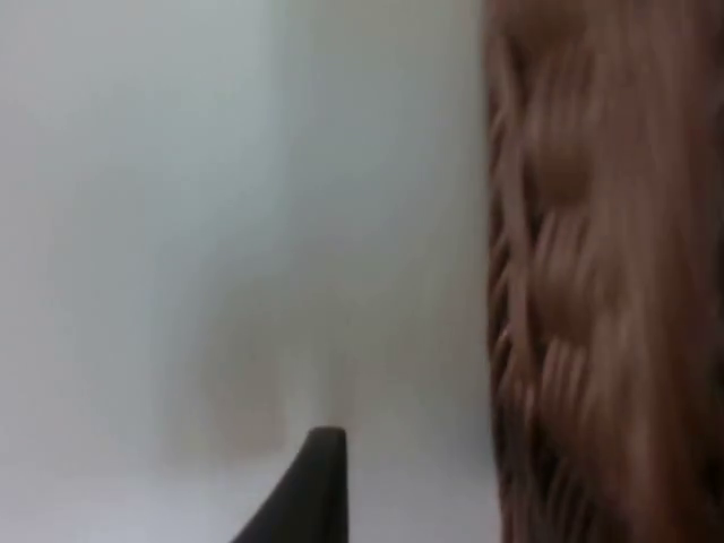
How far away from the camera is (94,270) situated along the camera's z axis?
0.12m

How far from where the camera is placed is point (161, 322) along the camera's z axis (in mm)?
124

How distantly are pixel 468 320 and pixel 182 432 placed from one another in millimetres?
64

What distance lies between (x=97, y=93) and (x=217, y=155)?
2.2 centimetres

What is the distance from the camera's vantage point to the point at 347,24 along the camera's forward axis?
13.1 cm

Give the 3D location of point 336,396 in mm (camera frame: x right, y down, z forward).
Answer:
(-6, 23, 141)

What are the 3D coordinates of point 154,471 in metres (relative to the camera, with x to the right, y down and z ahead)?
(-0.038, 0.034, 0.127)

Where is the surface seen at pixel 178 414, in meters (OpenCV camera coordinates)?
(-0.034, 0.024, 0.127)

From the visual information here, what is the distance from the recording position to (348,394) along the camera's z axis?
5.59 inches

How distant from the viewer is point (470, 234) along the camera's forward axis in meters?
0.15

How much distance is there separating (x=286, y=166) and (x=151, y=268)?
0.03 metres

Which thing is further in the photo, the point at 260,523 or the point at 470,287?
the point at 470,287

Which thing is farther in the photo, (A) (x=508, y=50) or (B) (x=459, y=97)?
(B) (x=459, y=97)

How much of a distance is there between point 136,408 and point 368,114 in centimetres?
7.0

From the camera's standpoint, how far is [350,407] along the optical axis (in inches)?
5.61

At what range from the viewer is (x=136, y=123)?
118 millimetres

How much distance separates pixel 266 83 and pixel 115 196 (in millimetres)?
33

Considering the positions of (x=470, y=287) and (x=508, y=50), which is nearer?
(x=508, y=50)

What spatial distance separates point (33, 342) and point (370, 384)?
0.06 meters

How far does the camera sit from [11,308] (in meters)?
0.11

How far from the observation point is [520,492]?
13.4 centimetres
